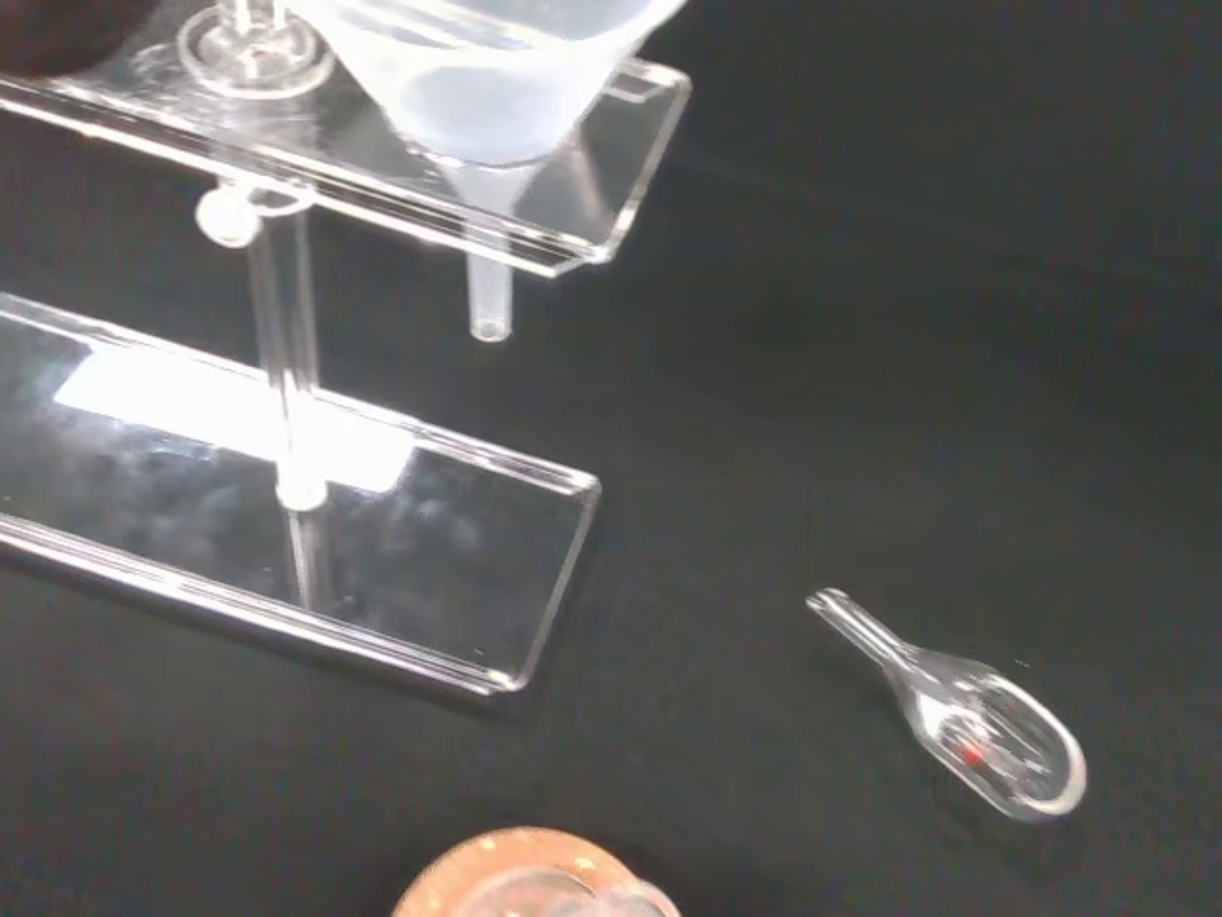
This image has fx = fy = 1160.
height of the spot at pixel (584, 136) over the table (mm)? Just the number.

187

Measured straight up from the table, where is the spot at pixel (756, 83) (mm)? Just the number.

35

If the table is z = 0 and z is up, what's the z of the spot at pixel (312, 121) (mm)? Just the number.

185

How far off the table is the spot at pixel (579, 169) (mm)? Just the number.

187

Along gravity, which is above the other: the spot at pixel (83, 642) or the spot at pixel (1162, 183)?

spot at pixel (1162, 183)

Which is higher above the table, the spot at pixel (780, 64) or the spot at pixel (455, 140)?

spot at pixel (455, 140)

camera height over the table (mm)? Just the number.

358

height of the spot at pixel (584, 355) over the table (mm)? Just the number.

0

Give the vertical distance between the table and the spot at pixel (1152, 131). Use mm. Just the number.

59

